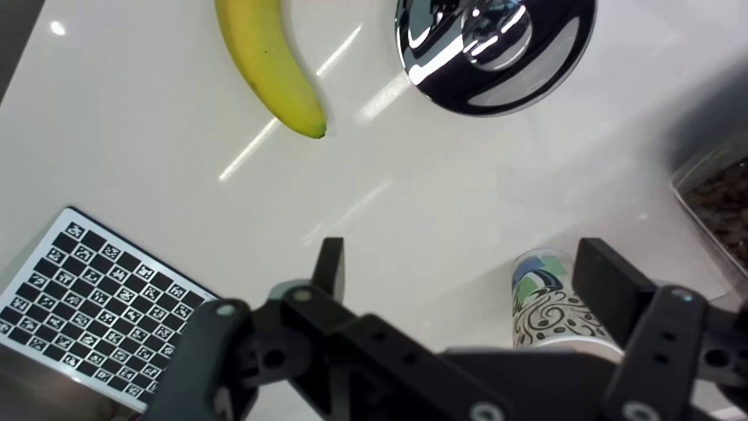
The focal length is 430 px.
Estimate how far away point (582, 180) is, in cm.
35.5
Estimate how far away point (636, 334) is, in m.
0.09
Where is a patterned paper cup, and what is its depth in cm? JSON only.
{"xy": [554, 320], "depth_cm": 32.9}
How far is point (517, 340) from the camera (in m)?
0.35
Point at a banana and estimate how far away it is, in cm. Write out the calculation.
Pixel: (255, 24)
Opposite edges: (244, 78), (293, 58)
Span in pixels = sqrt((293 - 244)^2 + (78 - 58)^2) = 53 px
True span ≈ 3.8 cm
Depth = focal length * true span / span in pixels = 430 * 3.8 / 53 = 30.8 cm
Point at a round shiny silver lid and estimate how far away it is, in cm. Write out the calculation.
Pixel: (492, 51)
Opposite edges: (400, 57), (579, 57)
Span in pixels = 579 - 400 = 179 px
True span ≈ 12.5 cm
Depth = focal length * true span / span in pixels = 430 * 12.5 / 179 = 30.0 cm
